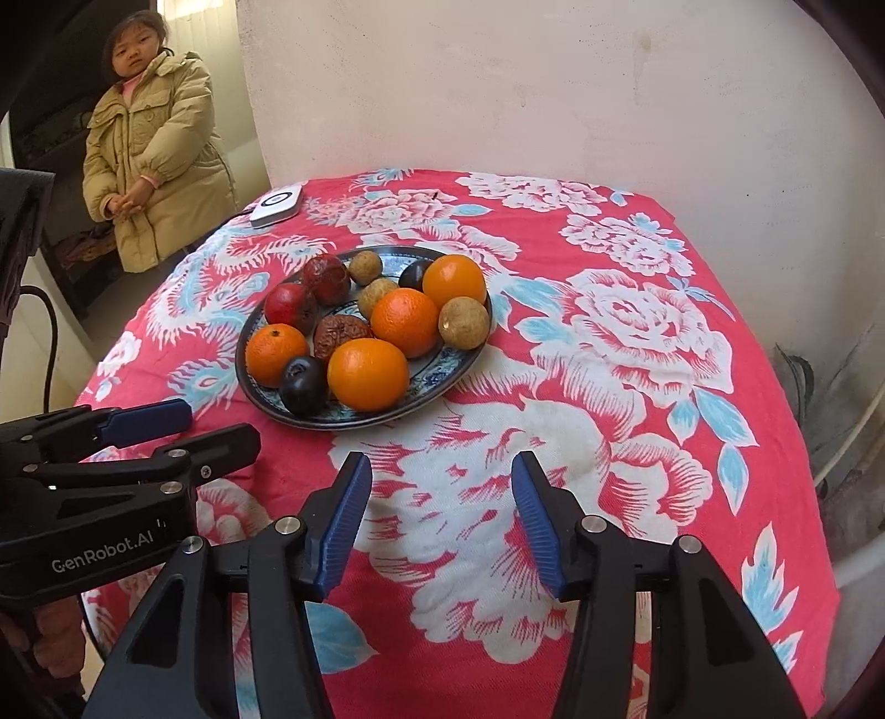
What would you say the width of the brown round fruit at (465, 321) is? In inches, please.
0.9
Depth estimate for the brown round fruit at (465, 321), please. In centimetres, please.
14.6
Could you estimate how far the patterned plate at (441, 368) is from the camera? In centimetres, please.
16.4
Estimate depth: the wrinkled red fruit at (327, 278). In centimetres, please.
18.9
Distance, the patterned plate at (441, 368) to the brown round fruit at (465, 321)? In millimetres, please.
29
